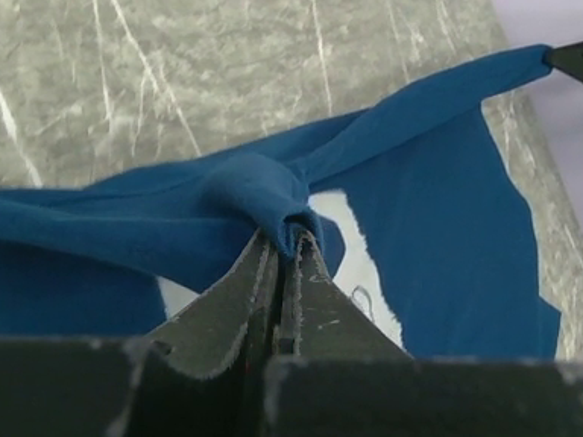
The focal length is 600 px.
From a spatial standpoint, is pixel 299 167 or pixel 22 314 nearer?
pixel 22 314

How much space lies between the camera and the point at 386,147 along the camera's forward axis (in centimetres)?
51.3

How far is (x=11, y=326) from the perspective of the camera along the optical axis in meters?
0.297

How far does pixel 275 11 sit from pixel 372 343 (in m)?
0.446

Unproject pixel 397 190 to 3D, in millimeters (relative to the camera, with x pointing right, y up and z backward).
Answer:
(93, 25, -517)

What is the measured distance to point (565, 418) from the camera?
3.2 cm

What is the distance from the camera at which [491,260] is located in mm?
581

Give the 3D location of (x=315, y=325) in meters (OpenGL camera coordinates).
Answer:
(0.003, -0.015, -0.087)

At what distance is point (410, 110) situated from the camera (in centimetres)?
51.3

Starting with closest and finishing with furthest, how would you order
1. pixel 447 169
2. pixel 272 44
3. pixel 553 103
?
1. pixel 272 44
2. pixel 447 169
3. pixel 553 103

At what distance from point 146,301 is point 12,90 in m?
0.140

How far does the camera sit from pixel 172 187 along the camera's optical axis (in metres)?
0.357

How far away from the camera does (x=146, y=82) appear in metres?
0.388

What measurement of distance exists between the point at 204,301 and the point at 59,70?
0.301 metres

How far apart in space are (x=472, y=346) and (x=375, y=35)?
30.5 cm

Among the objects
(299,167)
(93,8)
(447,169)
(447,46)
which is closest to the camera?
(93,8)

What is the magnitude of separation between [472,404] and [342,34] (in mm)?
534

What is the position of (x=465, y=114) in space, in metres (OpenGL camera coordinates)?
(0.182, 0.109, -0.609)

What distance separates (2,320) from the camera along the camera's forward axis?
29.4cm

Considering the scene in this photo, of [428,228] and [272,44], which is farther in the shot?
[428,228]

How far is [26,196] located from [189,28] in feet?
0.576

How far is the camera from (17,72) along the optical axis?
0.335m

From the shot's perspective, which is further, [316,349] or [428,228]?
[428,228]
